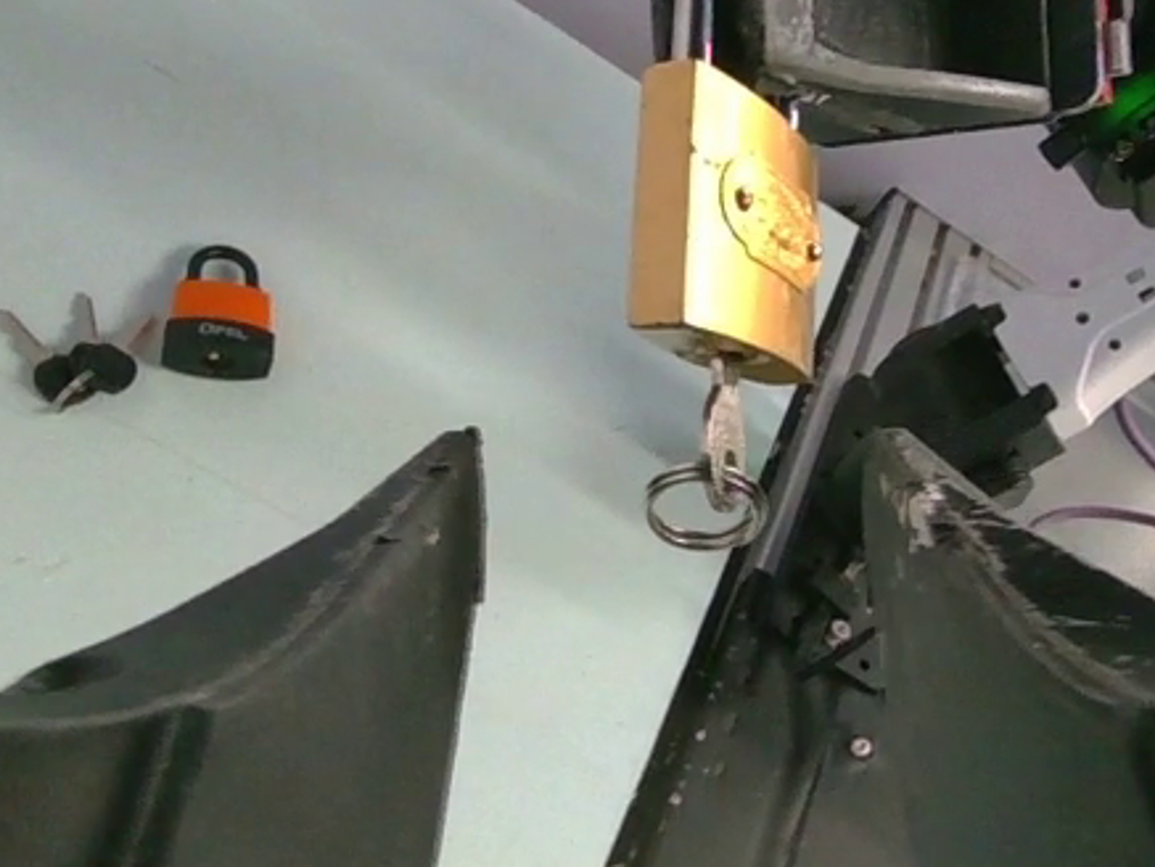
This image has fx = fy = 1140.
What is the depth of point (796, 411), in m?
0.66
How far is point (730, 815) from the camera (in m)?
0.49
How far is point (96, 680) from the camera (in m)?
0.07
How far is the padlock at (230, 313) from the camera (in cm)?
47.9
